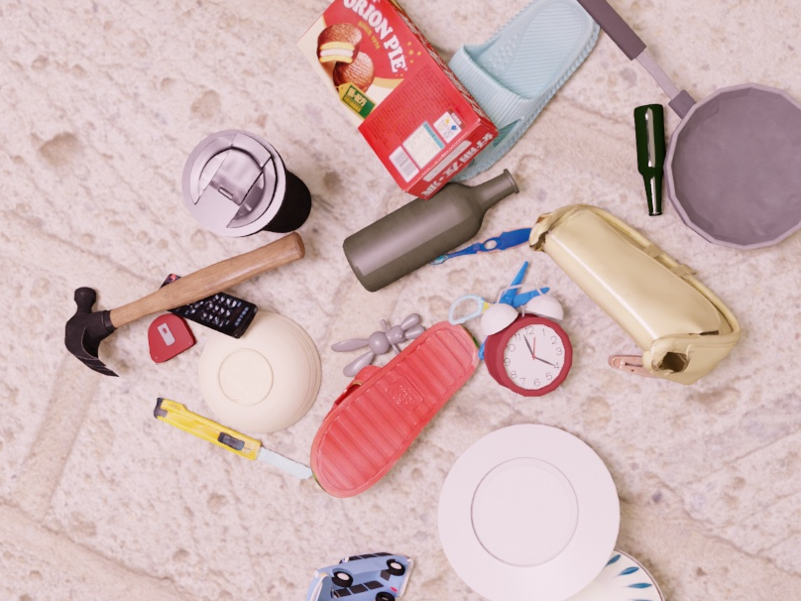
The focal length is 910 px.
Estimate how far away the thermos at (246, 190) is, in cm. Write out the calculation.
Opposite edges: (182, 190), (309, 190)
True size across the view ≈ 13.9 cm
Size in pixels = 309 − 182 = 127 px
Distance = focal length × true size / size in pixels = 910 × 13.9 / 127 = 99.6 cm
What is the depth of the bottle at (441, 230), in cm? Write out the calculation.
Opposite edges: (351, 270), (515, 182)
True size across the view ≈ 21.3 cm
Size in pixels = √((515 − 351)² + (270 − 182)²) = 186 px
Distance = focal length × true size / size in pixels = 910 × 21.3 / 186 = 104.2 cm
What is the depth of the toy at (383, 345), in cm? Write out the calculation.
Opposite edges: (343, 369), (425, 328)
True size across the view ≈ 10.8 cm
Size in pixels = √((425 − 343)² + (369 − 328)²) = 92 px
Distance = focal length × true size / size in pixels = 910 × 10.8 / 92 = 106.8 cm
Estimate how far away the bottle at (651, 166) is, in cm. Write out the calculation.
Opposite edges: (648, 104), (656, 216)
True size across the view ≈ 12.6 cm
Size in pixels = √((656 − 648)² + (216 − 104)²) = 112 px
Distance = focal length × true size / size in pixels = 910 × 12.6 / 112 = 102.4 cm
